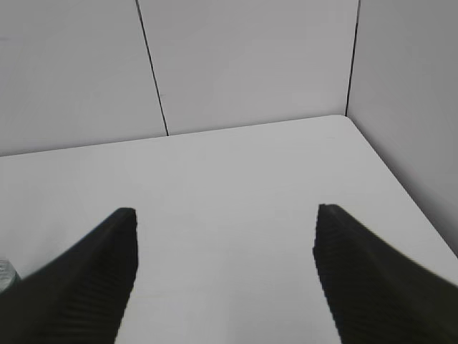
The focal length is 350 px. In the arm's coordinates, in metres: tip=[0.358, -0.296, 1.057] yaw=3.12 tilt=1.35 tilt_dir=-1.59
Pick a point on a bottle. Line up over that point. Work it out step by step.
Bottle: pixel (6, 274)
Spot straight below the gripper: below the image
Offset right in the image ≈ -0.235 m
Offset up in the image ≈ 0.151 m
Image right, in the arm's axes = (cos(yaw), sin(yaw)) = (cos(3.12), sin(3.12)) = (-1.000, 0.022)
Image up, in the arm's axes = (-sin(yaw), cos(yaw)) = (-0.022, -1.000)
Move = offset right × image right + offset up × image up = -0.235 × (-1.000, 0.022) + 0.151 × (-0.022, -1.000) = (0.232, -0.156) m
Target = tip + move = (0.358, -0.296) + (0.232, -0.156) = (0.590, -0.452) m
Distance to move = √(0.232² + (-0.156)²) = 0.280 m
Lined up before moving (within 0.02 m)? 0.280 ≥ 0.02, so no
